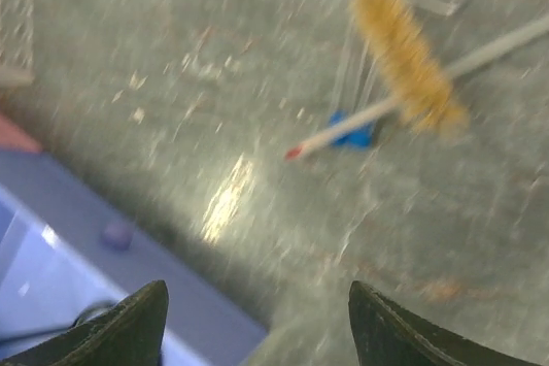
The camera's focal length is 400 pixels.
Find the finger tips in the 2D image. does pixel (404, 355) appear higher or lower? lower
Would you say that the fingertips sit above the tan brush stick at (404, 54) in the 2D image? no
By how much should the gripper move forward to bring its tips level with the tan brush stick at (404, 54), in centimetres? 11.5 cm
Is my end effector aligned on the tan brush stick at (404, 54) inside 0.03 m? no
